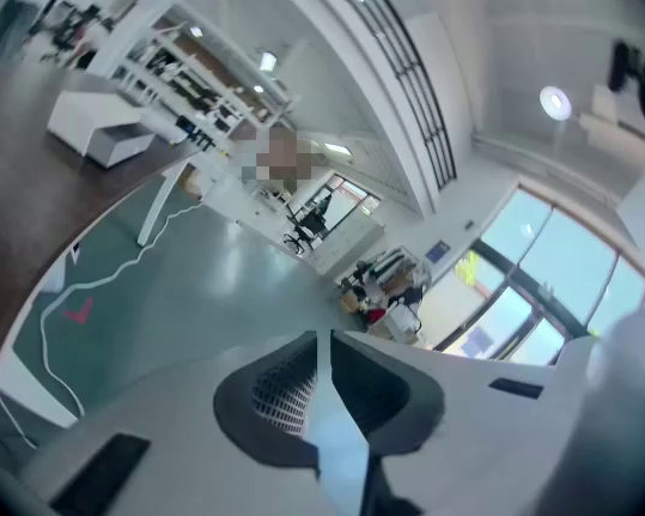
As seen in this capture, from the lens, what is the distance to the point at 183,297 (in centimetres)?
102.0

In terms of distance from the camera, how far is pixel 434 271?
3.128 metres

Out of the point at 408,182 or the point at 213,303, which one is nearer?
the point at 213,303

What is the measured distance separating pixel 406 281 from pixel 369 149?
2.985m

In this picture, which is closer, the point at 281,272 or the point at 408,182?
the point at 281,272

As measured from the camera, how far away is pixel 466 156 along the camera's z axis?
3180 millimetres

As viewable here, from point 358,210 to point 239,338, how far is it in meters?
4.017

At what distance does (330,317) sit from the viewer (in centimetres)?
268.1

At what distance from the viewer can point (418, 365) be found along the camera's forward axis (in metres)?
0.066

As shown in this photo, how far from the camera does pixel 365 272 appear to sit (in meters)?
3.678

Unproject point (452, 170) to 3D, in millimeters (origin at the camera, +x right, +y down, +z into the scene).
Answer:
(2999, -1941, 3308)

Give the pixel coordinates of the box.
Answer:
[103, 134]

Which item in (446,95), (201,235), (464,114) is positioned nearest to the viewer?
(201,235)

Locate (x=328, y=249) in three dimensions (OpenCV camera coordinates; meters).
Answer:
(0.150, -0.208, 4.473)

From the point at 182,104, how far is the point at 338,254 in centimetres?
391.8

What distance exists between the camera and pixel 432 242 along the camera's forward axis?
338.6 cm

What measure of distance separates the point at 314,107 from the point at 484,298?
217.33 inches

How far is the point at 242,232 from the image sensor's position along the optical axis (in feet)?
8.216
